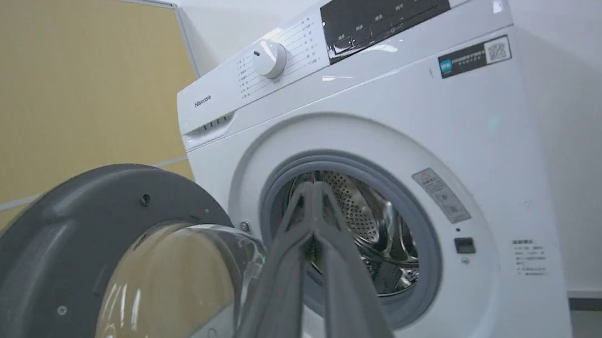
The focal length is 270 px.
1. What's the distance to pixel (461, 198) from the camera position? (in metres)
0.33
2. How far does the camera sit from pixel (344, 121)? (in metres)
0.39
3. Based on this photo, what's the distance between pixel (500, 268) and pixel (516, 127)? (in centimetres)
17
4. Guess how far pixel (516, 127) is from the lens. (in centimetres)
26
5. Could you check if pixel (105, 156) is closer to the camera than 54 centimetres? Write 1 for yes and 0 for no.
0
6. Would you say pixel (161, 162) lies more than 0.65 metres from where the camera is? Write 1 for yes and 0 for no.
1
